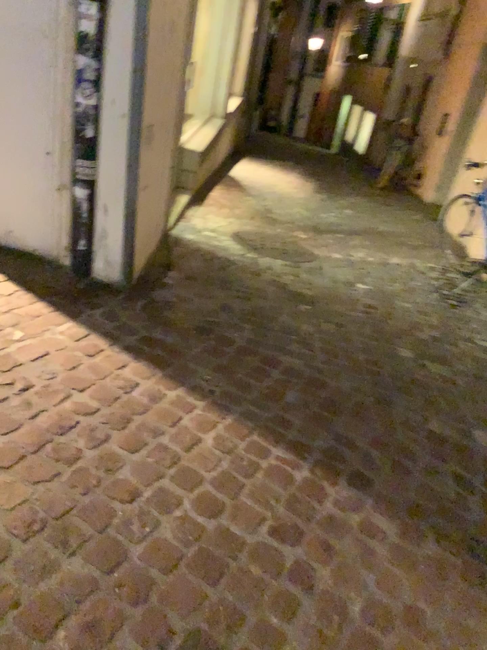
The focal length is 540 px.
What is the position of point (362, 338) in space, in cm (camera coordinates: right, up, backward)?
(64, -10, -284)

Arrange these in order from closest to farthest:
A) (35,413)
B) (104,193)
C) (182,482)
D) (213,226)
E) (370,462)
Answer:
(182,482), (35,413), (370,462), (104,193), (213,226)

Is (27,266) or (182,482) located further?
(27,266)

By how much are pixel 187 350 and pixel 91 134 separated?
106 cm

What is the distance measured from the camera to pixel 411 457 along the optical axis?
1977 millimetres

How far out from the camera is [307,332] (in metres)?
2.74

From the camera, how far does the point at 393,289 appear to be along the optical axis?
3.75 metres

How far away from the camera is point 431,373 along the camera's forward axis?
2621 mm

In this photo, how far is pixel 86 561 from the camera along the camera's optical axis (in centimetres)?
133

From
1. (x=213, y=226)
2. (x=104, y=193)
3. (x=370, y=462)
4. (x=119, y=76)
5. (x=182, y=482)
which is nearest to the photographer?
(x=182, y=482)

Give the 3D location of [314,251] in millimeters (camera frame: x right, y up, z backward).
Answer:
(571, 528, -4266)

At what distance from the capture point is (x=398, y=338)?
9.66ft

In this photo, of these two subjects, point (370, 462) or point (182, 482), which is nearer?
point (182, 482)

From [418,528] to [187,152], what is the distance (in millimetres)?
3837

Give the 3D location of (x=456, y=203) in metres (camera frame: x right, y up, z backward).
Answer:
(1.77, 0.95, -4.45)

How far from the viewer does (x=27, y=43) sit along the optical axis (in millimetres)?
2277

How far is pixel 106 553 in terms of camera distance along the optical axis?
4.46 ft

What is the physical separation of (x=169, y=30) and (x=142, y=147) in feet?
1.68

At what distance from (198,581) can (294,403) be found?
0.88m

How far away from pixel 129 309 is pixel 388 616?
1654 millimetres

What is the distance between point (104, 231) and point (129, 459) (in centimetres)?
128

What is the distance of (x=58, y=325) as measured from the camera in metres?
2.24

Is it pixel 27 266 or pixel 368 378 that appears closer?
pixel 368 378
